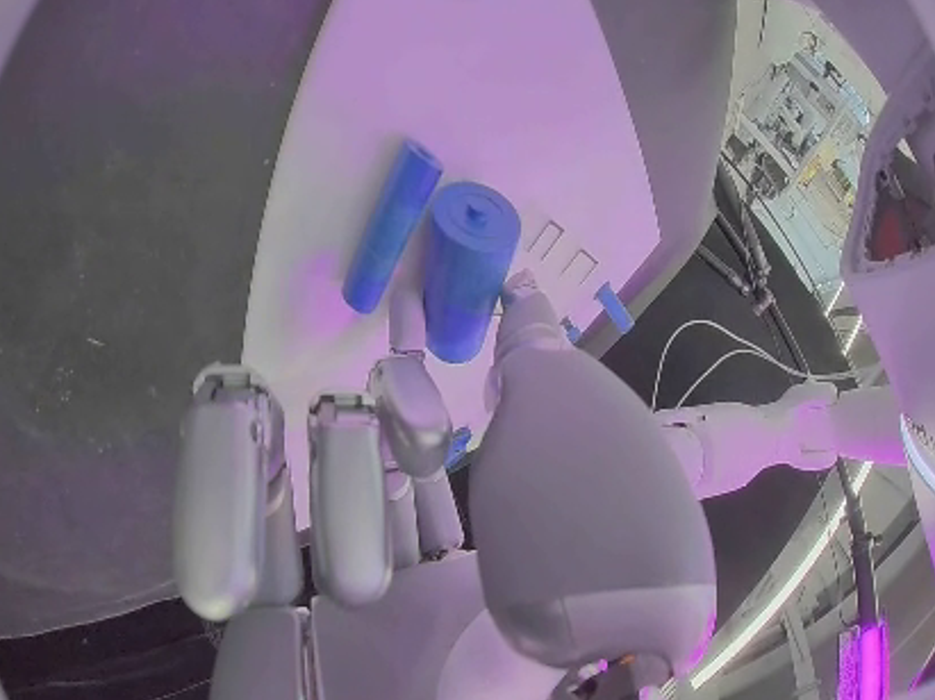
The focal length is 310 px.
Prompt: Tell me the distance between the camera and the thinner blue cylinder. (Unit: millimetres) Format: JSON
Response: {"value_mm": 87}

